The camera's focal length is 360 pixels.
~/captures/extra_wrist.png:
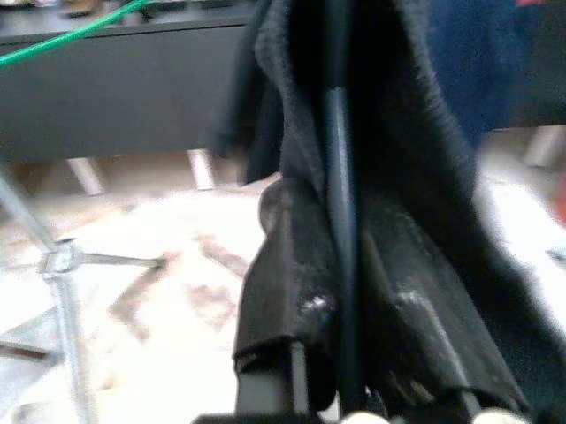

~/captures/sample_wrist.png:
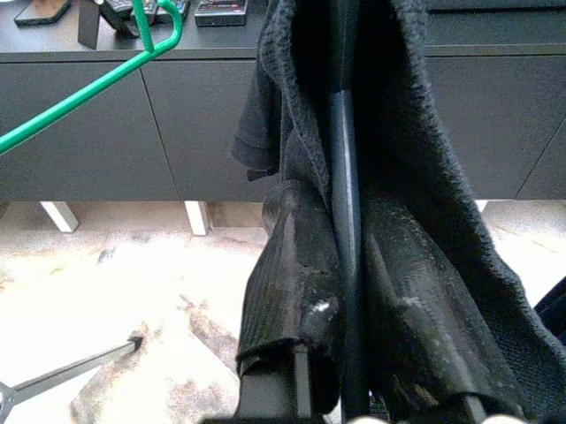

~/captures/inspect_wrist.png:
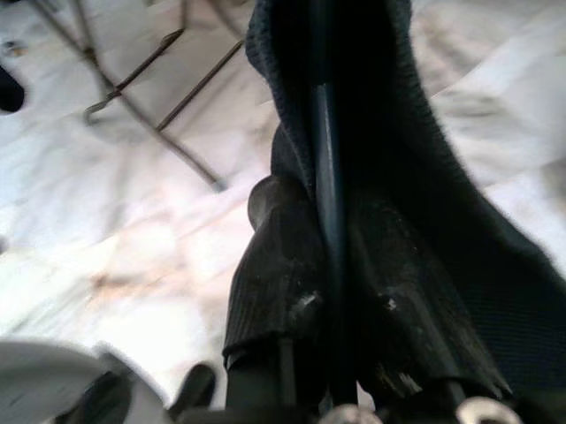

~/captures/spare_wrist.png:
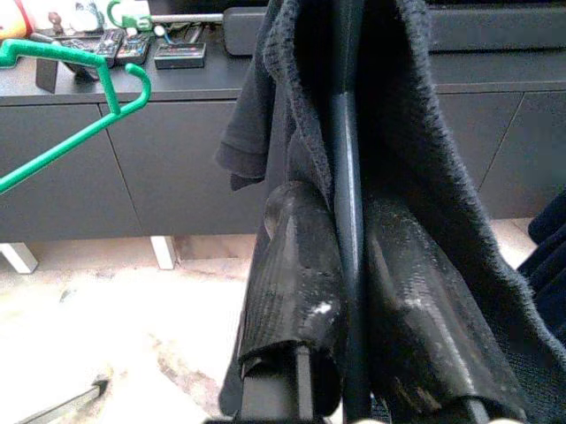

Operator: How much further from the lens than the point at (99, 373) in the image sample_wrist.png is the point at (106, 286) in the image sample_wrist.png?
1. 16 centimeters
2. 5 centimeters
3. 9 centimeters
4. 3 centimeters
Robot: 1
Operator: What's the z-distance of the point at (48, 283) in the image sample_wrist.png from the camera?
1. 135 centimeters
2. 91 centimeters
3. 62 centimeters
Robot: 2
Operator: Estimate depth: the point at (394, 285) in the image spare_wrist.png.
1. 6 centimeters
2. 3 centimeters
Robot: 1
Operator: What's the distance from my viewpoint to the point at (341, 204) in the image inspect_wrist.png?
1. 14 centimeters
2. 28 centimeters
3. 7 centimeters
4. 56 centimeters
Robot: 3
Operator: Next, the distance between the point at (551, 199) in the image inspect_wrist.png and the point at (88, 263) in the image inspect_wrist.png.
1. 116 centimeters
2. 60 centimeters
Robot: 1
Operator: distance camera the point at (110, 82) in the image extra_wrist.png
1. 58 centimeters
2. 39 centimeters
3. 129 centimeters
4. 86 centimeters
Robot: 4
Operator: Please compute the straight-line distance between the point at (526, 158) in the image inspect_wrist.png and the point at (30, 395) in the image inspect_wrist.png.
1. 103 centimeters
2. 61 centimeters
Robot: 1
